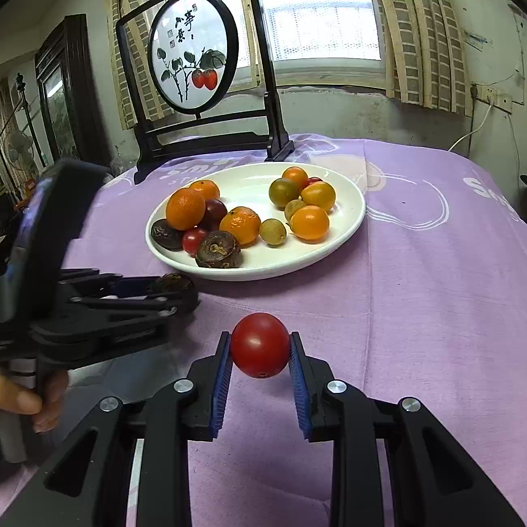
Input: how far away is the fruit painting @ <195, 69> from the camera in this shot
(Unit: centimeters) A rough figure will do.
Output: Somewhere near 36 centimeters.
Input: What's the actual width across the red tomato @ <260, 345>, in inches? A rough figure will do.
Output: 1 inch, roughly.
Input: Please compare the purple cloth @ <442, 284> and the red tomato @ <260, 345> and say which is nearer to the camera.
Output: Pretty sure it's the red tomato.
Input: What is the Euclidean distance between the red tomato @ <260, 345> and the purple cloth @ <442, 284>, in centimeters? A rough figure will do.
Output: approx 19 centimeters
